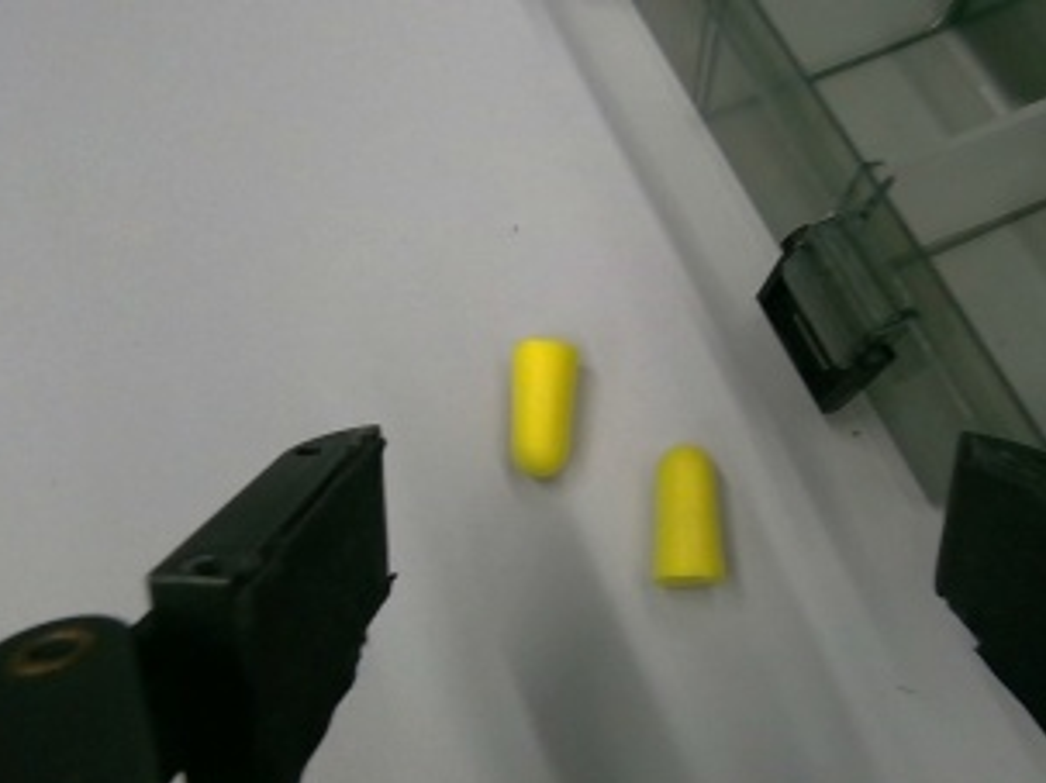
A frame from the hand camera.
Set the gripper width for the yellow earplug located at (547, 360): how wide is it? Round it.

approx. 1 cm

